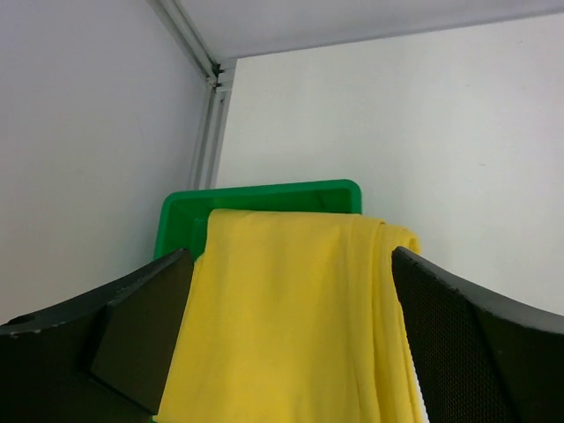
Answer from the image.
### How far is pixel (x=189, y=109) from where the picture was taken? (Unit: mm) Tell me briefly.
Pixel (x=189, y=109) sits 563 mm from the camera.

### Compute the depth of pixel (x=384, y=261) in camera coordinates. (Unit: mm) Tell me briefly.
The distance between the lens and pixel (x=384, y=261) is 273 mm.

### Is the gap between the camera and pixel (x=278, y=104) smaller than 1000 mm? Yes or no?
Yes.

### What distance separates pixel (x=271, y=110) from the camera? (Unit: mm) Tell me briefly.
The distance between the lens and pixel (x=271, y=110) is 519 mm.

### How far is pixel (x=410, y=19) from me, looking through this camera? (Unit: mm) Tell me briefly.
In this image, the depth of pixel (x=410, y=19) is roughly 501 mm.

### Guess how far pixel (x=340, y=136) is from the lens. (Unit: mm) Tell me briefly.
Relative to the camera, pixel (x=340, y=136) sits at a depth of 471 mm.

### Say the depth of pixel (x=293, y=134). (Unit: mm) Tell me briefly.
Pixel (x=293, y=134) appears at a camera distance of 494 mm.

